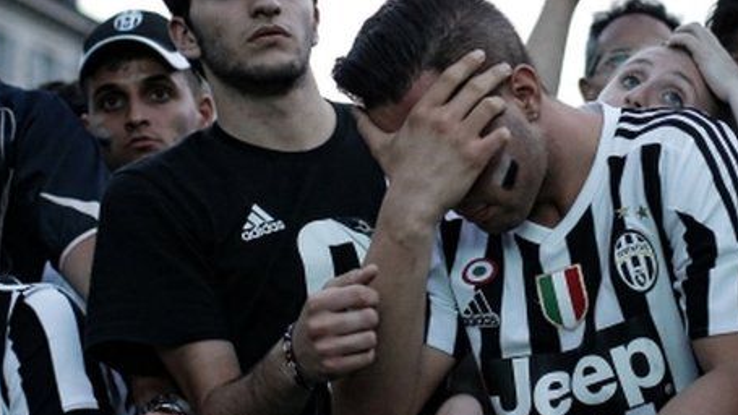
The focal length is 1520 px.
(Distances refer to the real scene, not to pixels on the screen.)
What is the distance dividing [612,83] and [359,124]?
3.80ft

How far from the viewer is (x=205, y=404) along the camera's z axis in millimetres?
3103

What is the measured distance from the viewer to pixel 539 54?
4191mm

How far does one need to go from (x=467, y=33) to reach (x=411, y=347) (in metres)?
0.63

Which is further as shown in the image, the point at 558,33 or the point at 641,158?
the point at 558,33

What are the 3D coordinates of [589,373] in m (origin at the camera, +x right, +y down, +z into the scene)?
(0.41, 0.31, 2.81)

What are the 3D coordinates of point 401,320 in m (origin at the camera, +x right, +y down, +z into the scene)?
(0.06, 0.21, 2.80)

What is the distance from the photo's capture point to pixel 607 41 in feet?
17.4

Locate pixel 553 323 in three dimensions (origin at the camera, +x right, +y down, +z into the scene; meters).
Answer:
(0.35, 0.22, 2.85)

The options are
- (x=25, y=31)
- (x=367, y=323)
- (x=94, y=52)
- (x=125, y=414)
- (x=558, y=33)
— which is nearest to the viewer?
(x=367, y=323)

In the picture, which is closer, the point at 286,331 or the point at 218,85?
the point at 286,331

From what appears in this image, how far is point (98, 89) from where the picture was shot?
522 centimetres

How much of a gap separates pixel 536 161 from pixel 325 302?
48cm

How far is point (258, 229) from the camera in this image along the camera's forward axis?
3.42 metres

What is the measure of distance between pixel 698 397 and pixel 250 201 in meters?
1.24

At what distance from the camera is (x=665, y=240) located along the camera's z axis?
2842 mm

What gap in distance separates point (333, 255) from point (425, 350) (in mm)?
487

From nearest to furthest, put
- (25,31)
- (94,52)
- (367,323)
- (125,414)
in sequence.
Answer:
1. (367,323)
2. (125,414)
3. (94,52)
4. (25,31)

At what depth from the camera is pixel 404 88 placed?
2.94 meters

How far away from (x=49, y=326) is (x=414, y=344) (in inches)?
37.6

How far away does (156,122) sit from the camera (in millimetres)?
5126

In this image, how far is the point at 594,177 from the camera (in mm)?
2910

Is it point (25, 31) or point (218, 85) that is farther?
point (25, 31)
